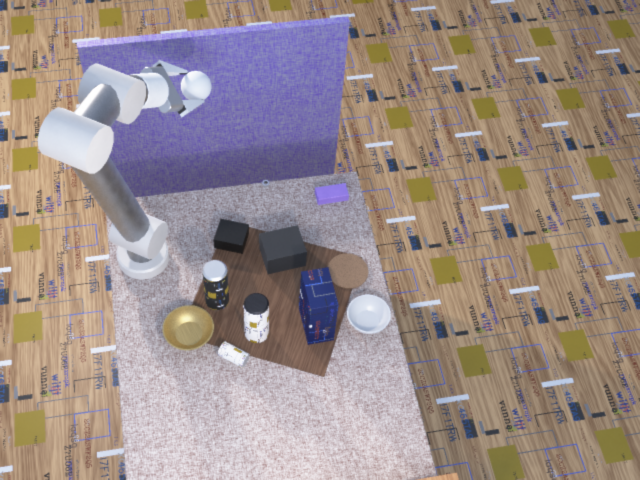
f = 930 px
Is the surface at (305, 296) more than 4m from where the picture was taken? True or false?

False.

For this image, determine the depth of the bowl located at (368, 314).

2.09m.

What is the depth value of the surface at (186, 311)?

2.05m.

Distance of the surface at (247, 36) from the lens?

2.21m.

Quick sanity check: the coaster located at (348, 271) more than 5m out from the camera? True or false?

False.

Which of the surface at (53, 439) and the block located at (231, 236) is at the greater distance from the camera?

The surface at (53, 439).

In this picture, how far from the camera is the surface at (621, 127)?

3.64m.

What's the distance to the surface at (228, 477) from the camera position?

1.87m.

